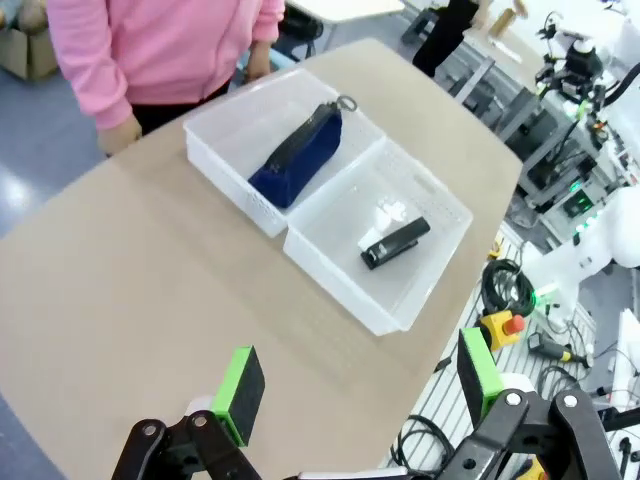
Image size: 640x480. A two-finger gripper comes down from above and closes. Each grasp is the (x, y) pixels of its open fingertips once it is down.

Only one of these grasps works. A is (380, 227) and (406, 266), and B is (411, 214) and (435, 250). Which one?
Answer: A

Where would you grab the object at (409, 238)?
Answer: [[386, 233], [404, 258]]

